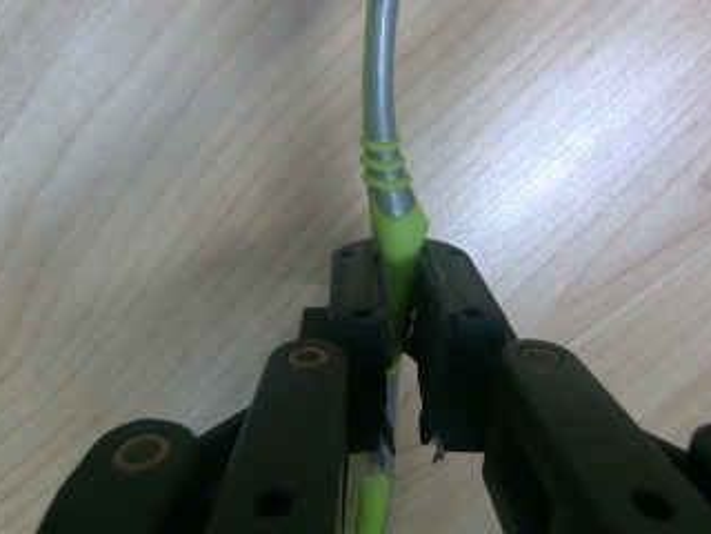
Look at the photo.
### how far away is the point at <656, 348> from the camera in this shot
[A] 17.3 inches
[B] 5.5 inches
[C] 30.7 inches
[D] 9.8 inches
B

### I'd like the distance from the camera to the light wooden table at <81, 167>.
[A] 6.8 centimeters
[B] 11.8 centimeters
B

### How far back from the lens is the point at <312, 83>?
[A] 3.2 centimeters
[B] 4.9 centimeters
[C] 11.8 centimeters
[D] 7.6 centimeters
C

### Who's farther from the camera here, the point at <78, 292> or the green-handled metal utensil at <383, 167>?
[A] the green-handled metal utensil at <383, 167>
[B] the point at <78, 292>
B

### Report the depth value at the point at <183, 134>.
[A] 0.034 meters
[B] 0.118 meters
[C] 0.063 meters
B

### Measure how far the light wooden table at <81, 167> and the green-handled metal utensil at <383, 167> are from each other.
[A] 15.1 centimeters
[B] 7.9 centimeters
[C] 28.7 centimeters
B

